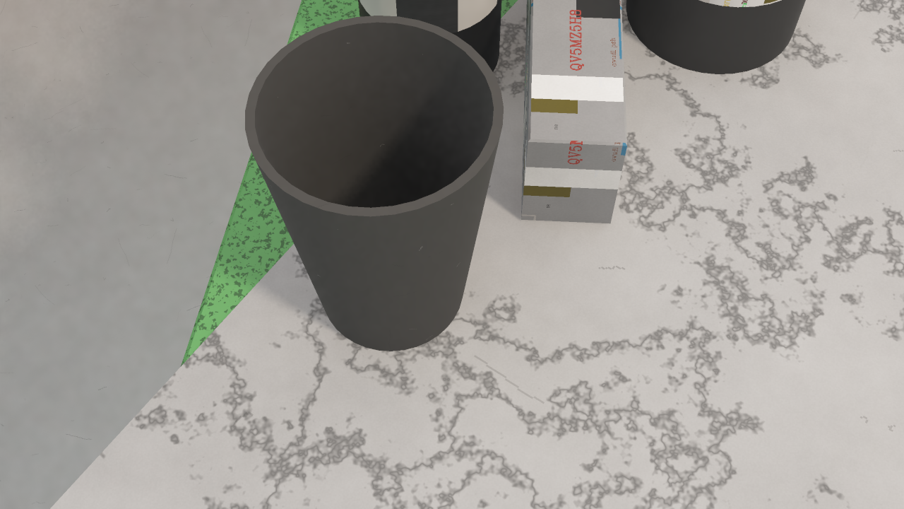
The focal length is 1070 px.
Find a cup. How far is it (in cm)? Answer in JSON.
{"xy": [379, 148], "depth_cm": 38.3}
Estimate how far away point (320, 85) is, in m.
0.35
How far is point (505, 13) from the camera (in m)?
0.49
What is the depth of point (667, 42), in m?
0.46
